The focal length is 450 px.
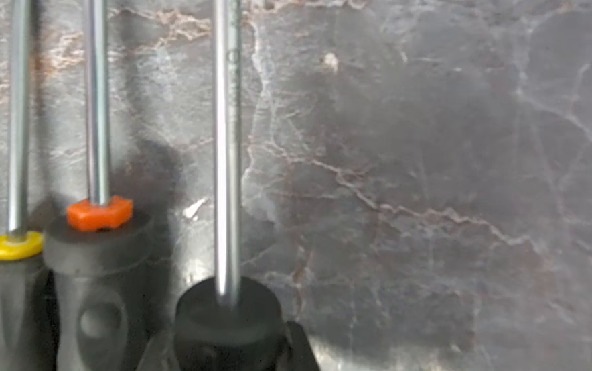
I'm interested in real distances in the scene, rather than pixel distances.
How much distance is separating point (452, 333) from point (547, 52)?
5.9 centimetres

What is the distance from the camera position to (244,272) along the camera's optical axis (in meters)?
0.115

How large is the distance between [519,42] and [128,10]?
8.6 cm

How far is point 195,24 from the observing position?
0.329ft

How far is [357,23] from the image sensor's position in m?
0.097

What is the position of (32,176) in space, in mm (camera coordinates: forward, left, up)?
(116, 73, 2)

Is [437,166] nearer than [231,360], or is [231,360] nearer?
[231,360]

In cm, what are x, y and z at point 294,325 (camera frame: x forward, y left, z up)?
(9.2, 0.1, -2.4)

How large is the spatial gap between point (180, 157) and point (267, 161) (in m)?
0.022

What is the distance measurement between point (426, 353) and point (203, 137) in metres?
0.069

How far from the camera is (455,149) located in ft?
0.335

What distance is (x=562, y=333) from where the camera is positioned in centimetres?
11.0

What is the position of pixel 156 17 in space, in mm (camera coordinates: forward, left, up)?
(101, 34, 38)

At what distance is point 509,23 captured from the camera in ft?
0.310

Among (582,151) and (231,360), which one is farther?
(582,151)

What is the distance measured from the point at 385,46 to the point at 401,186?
0.029m

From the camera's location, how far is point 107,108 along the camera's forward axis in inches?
3.87

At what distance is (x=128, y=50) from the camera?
10.4cm

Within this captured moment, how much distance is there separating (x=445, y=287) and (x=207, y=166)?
0.194 feet

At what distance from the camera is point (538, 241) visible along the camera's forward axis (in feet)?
0.347
